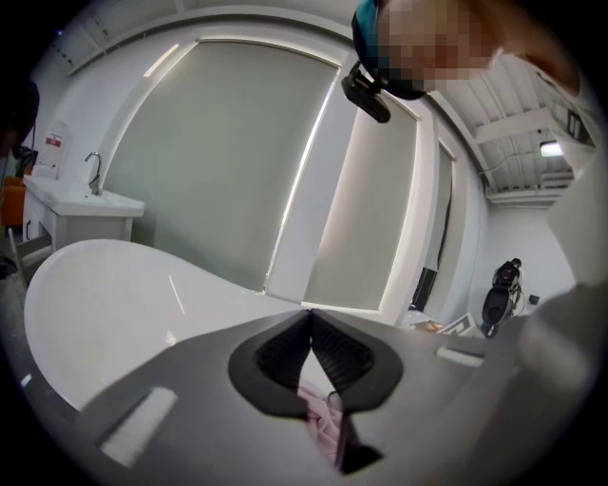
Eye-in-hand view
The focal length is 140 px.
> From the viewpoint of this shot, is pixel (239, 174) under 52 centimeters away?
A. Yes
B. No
B
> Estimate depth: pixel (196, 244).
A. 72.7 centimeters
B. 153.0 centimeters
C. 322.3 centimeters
A
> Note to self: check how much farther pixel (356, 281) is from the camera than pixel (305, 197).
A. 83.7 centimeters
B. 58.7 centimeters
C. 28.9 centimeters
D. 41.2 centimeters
C
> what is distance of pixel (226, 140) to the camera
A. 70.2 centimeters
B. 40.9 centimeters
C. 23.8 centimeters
A
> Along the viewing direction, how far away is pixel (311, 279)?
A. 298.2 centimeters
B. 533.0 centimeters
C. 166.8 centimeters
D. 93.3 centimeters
D
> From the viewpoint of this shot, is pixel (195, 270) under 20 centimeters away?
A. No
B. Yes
A
